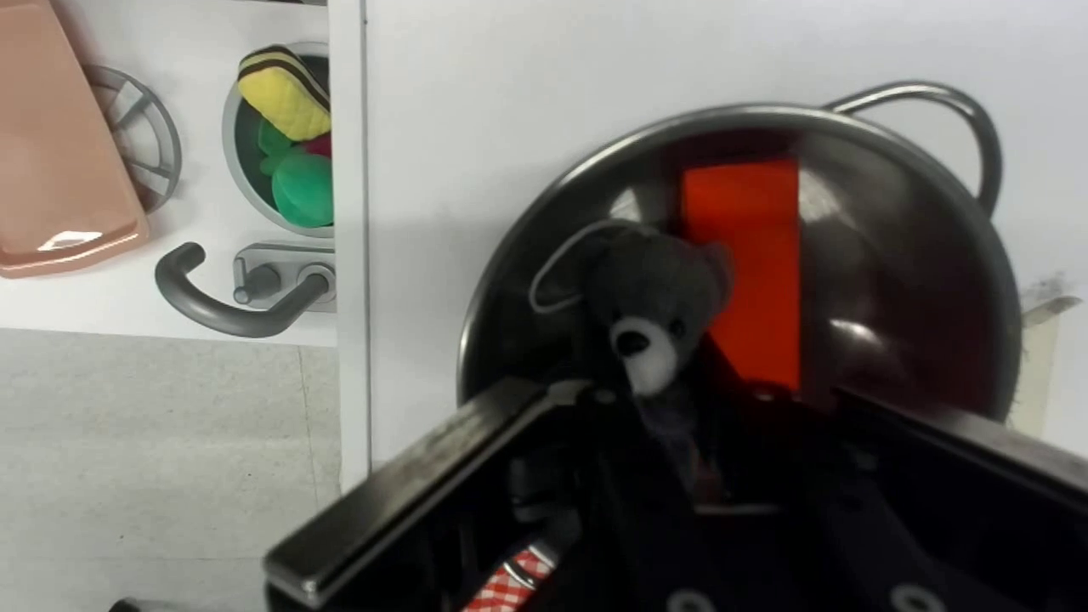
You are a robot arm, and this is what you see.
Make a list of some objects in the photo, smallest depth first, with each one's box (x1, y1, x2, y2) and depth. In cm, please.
1. orange rectangular block: [682, 159, 801, 390], 15.9 cm
2. yellow plush toy: [237, 45, 332, 142], 49.3 cm
3. green plastic toy: [272, 153, 333, 228], 53.9 cm
4. pink plastic tray: [0, 0, 148, 278], 54.0 cm
5. metal bowl: [222, 42, 334, 238], 54.3 cm

